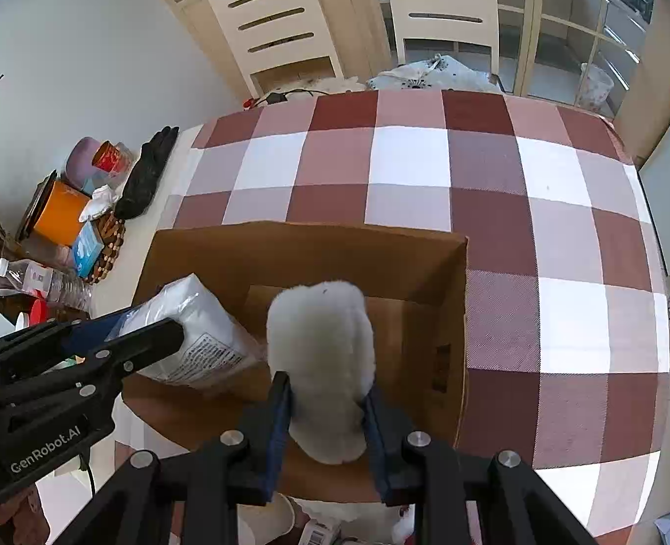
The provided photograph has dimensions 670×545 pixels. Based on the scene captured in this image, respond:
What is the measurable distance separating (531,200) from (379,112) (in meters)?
0.245

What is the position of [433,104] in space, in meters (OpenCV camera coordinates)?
(0.140, -0.242, 0.369)

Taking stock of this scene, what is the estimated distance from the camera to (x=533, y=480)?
5.3 cm

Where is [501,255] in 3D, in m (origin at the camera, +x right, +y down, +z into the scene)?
(0.177, -0.020, 0.287)

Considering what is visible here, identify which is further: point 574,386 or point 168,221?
point 168,221

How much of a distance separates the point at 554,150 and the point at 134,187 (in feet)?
2.476

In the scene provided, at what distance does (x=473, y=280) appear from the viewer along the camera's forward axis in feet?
0.956

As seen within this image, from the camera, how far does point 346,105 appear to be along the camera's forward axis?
427 mm

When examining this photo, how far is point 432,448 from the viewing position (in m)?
0.071

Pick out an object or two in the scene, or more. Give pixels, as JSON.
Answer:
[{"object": "bottle", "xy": [44, 277]}, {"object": "open cardboard box", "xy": [310, 245]}]

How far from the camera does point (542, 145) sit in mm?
296

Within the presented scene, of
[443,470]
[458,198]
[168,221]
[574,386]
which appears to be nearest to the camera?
[443,470]

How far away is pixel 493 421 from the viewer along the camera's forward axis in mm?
240

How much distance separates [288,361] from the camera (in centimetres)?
11.3

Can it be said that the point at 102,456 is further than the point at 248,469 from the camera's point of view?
Yes

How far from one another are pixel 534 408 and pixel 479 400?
2.39 inches

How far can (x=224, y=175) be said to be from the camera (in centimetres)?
47.5

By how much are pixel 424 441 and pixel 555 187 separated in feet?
1.128
